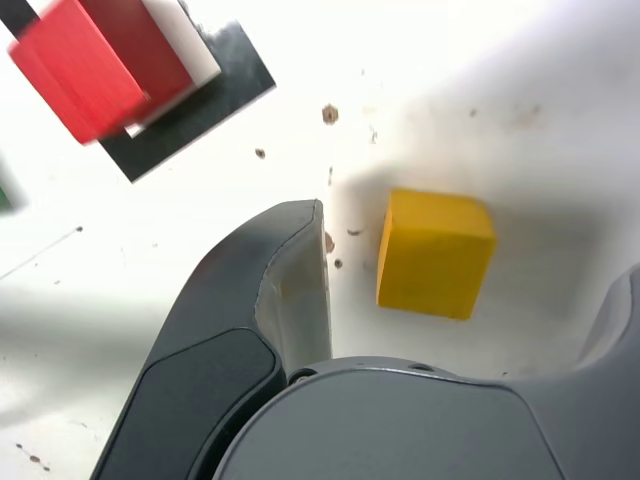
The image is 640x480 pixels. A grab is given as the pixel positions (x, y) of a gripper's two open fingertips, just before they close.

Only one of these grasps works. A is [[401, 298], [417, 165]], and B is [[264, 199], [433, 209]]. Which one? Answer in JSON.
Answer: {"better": "A", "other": "finger_hits_object"}

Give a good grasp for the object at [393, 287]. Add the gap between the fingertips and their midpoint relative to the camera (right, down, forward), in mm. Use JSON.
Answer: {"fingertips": [[343, 232], [510, 262]], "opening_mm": 77, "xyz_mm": [50, 3, 181]}

